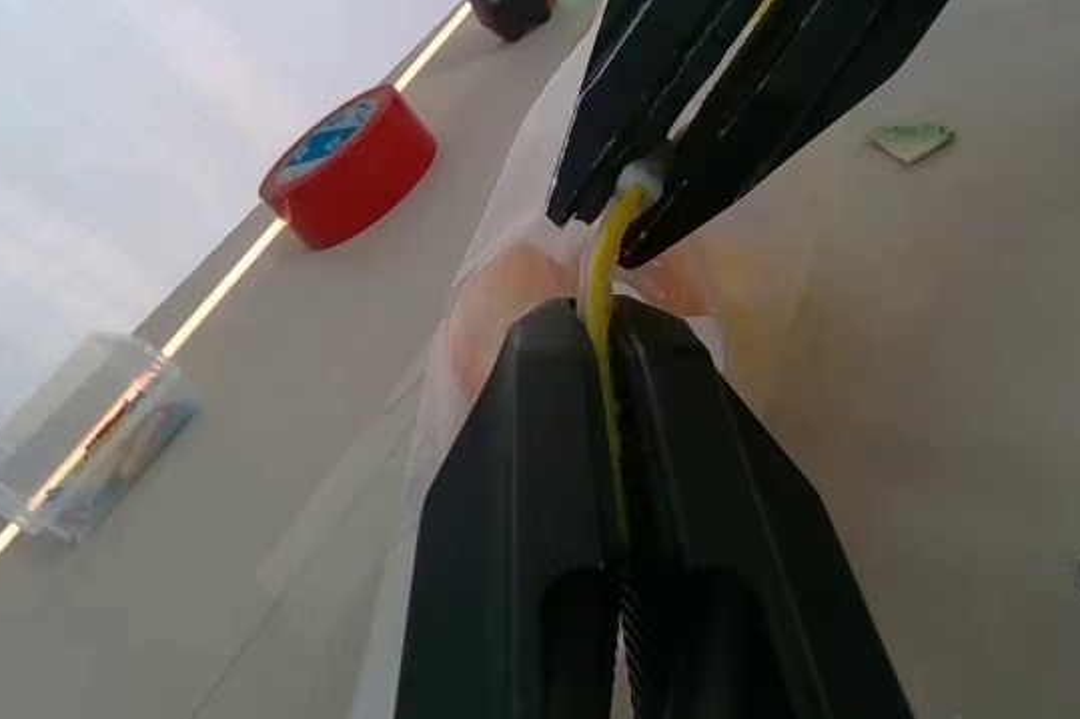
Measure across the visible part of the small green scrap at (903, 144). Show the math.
True size ≈ 2.2 cm
Opposite edges: (876, 146), (952, 141)
Size in the image = √((952 − 876)² + (146 − 141)²) = 76 px
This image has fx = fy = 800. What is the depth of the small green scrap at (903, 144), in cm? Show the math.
Depth = focal length × true size ÷ size in the image = 800 × 2.2 ÷ 76 = 23.2 cm
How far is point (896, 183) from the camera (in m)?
0.237
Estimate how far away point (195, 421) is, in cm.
43.4
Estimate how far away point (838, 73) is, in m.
0.103
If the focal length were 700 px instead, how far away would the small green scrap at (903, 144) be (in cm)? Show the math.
Depth = focal length × true size ÷ size in the image = 700 × 2.2 ÷ 76 = 20.3 cm
